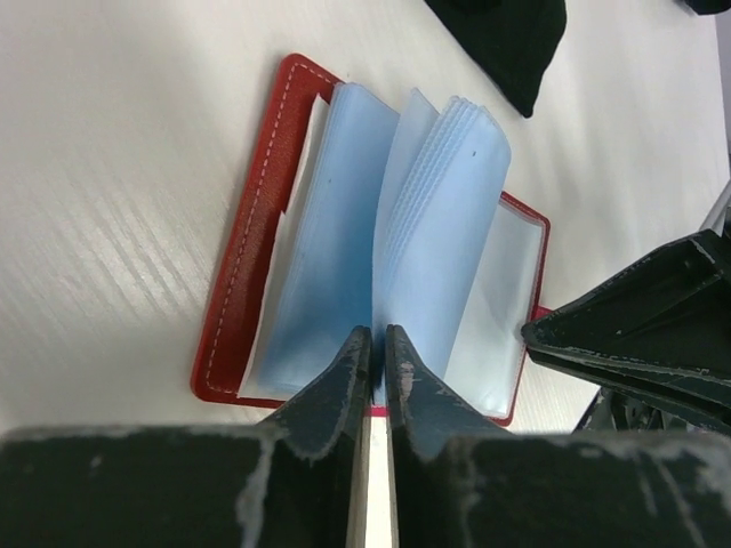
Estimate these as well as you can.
**In this picture, how far from the camera is point [149, 260]? Reply in plain English.**
12.9 centimeters from the camera.

**What's the z-distance of point [24, 101] from the camera? Reply in plain English.**
Maybe 11.0 centimeters.

**Judging from the image, how far is point [284, 306] from point [149, 260]? Reply in plain English.**
Straight line: 3.9 centimeters.

**Point [632, 417] and point [191, 272]: which one is nearer to the camera? Reply in plain English.**
Point [191, 272] sits closer.

**Looking at this photo, what's the depth of point [284, 306]? Reply in plain English.**
14.7 centimeters, roughly.

